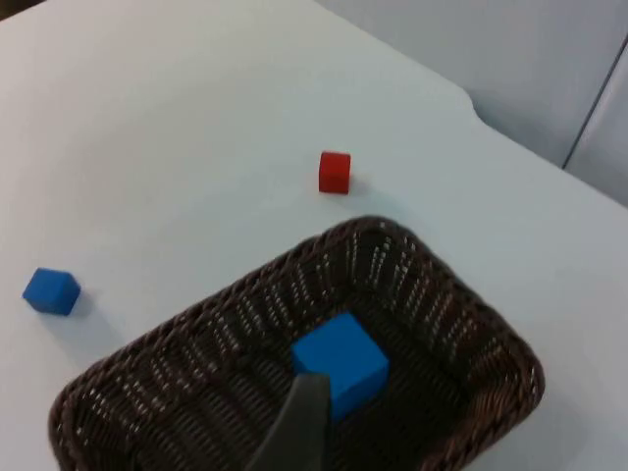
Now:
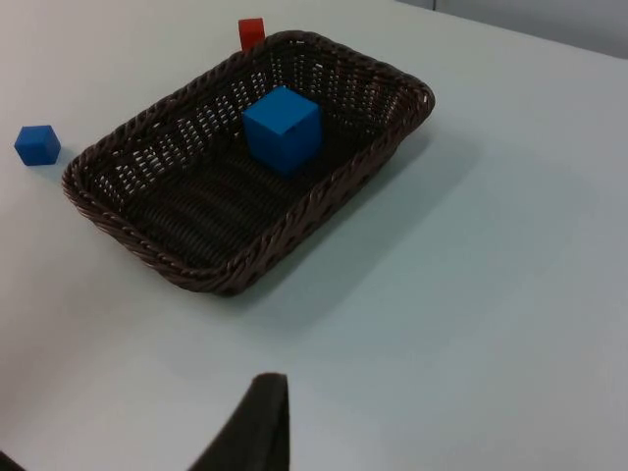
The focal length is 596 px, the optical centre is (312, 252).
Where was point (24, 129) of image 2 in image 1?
[38, 272]
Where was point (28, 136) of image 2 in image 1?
[42, 288]
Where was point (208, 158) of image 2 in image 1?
[243, 363]
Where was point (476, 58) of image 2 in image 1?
[605, 265]
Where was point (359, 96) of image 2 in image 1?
[445, 327]
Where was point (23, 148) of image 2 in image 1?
[33, 299]
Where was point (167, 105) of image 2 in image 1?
[203, 312]
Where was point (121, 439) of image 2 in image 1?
out of view
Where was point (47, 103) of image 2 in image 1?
[81, 216]
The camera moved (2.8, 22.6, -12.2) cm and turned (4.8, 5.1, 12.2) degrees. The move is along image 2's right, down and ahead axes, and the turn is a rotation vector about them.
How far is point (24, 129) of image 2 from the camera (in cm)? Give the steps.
In image 1: (38, 272)
Lens distortion: small
Corrected for the turn = (38, 272) rotated by (-4.8, -5.1, -12.2) degrees = (-16, 391)
Shift in y = 391 − 129 = 262 px
Pixels from centre = 391 − 252 = 139 px
Depth = (focal length × move down − pixels from centre × move ahead) ÷ shift = (596 × 22.6 − 139 × (-12.2)) ÷ 262 = (13469.6 − (-1695.8)) ÷ 262 = 15165.4 ÷ 262 = 57.9 cm
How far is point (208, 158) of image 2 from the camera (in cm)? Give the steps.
In image 1: (243, 363)
Lens distortion: small
Corrected for the turn = (243, 363) rotated by (-4.8, -5.1, -12.2) degrees = (218, 435)
Shift in y = 435 − 158 = 277 px
Pixels from centre = 435 − 252 = 183 px
Depth = (focal length × move down − pixels from centre × move ahead) ÷ shift = (596 × 22.6 − 183 × (-12.2)) ÷ 277 = (13469.6 − (-2232.6)) ÷ 277 = 15702.2 ÷ 277 = 56.7 cm
